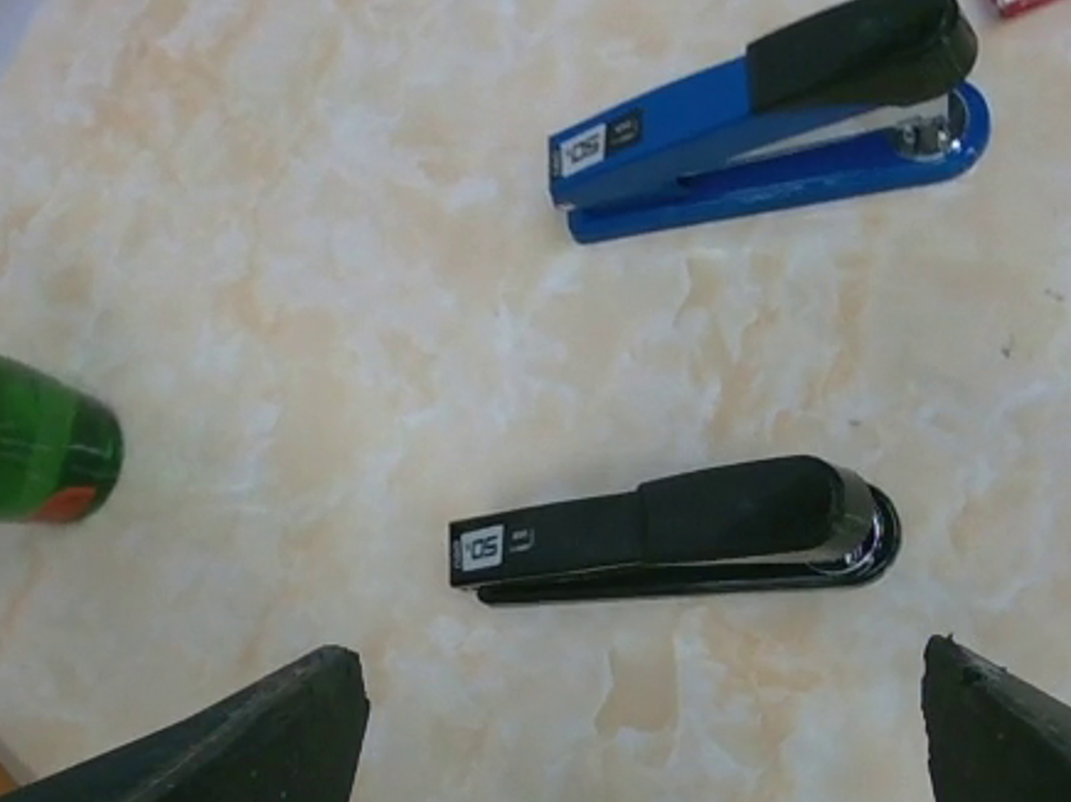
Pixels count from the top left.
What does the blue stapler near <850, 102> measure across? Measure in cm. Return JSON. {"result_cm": 5.8}
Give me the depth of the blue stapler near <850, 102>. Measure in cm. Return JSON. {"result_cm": 29.2}
